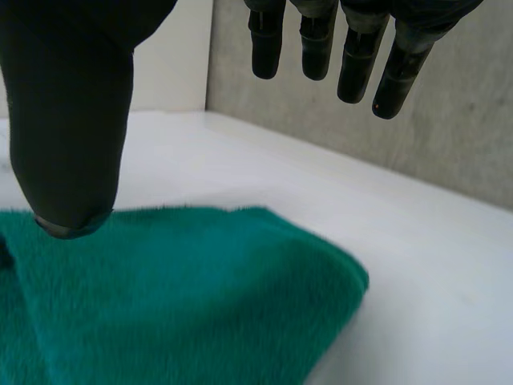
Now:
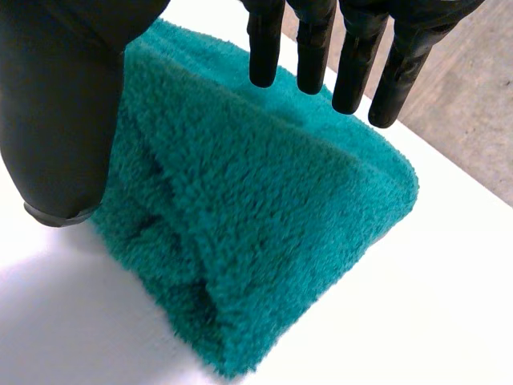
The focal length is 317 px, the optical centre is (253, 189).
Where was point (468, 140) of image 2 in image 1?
[462, 168]
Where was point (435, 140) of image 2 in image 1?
[431, 178]
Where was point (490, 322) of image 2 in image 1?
out of view
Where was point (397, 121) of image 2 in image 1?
[387, 171]
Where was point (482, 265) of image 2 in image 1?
[480, 330]
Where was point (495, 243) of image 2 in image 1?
[506, 288]
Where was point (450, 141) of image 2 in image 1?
[444, 174]
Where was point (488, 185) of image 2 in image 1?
[504, 205]
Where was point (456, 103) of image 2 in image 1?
[433, 139]
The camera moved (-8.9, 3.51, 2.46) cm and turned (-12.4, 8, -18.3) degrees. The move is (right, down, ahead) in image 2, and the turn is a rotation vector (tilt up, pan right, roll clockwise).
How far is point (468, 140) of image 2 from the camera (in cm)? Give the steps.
Same point in image 1: (462, 168)
Lens distortion: small
Corrected for the turn = (462, 168) rotated by (12.4, -8, 18.3) degrees = (413, 160)
Shift in x = 413 - 468 = -55 px
Pixels from centre = 413 - 253 = 160 px
Depth = (focal length * move right - pixels from centre * move ahead) / shift = (317 * (-8.9) - 160 * 2.46) / (-55) = (-2821.3 - 393.6) / (-55) = -3214.9 / (-55) = 58.5 cm
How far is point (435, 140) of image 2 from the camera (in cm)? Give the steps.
Same point in image 1: (431, 178)
Lens distortion: small
Corrected for the turn = (431, 178) rotated by (12.4, -8, 18.3) degrees = (384, 159)
Shift in x = 384 - 435 = -51 px
Pixels from centre = 384 - 253 = 131 px
Depth = (focal length * move right - pixels from centre * move ahead) / shift = (317 * (-8.9) - 131 * 2.46) / (-51) = (-2821.3 - 322.26) / (-51) = -3143.56 / (-51) = 61.6 cm
